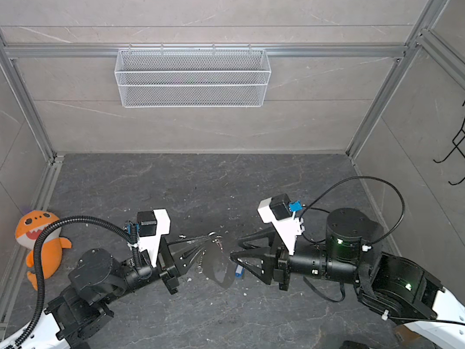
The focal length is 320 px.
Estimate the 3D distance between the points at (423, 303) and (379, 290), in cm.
5.3
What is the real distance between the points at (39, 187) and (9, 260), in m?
0.292
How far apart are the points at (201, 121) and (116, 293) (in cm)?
75.9
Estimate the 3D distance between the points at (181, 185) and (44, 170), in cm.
55.7
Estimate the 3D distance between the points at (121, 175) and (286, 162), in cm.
61.8
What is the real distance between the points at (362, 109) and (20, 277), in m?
1.236
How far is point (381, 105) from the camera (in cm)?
106.5
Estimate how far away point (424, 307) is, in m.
0.419
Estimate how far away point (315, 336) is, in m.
0.818
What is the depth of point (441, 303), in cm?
42.8
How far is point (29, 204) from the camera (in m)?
1.147
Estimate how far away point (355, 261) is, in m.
0.456
